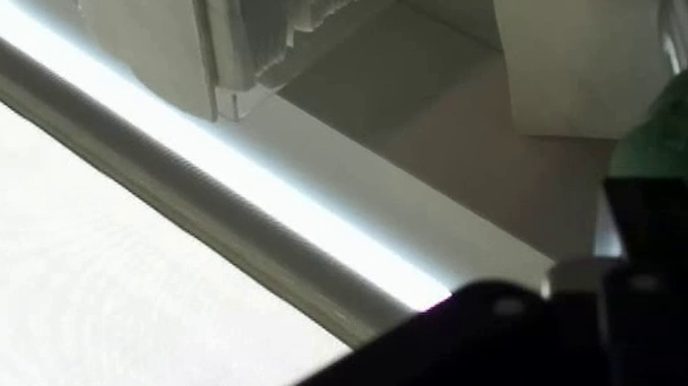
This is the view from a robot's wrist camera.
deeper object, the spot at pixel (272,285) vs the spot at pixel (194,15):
the spot at pixel (272,285)
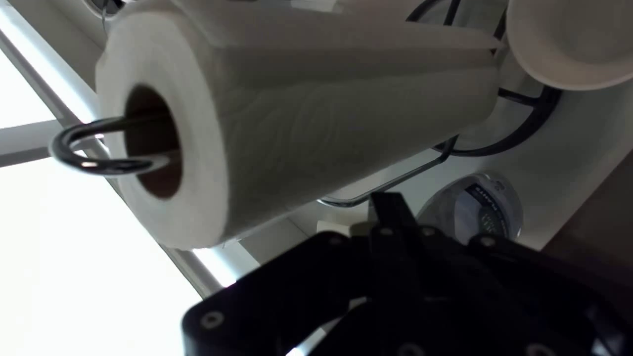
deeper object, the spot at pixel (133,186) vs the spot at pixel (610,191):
the spot at pixel (610,191)
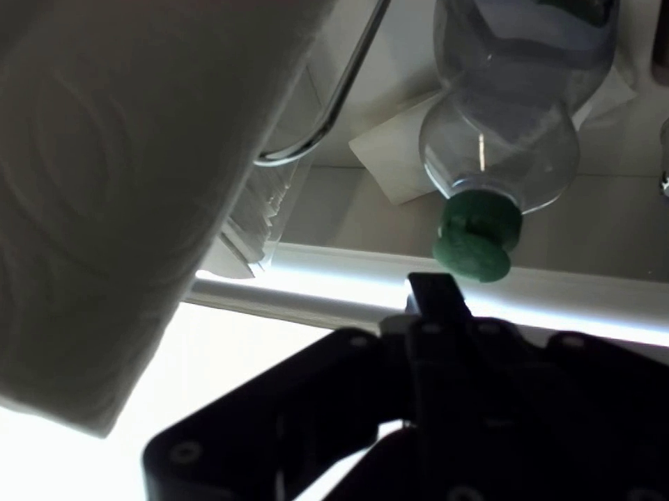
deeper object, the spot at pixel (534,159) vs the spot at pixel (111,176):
the spot at pixel (534,159)
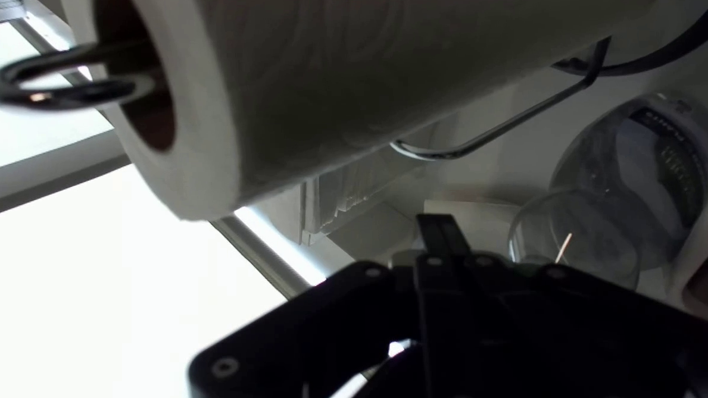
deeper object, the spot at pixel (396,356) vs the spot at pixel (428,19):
the spot at pixel (428,19)
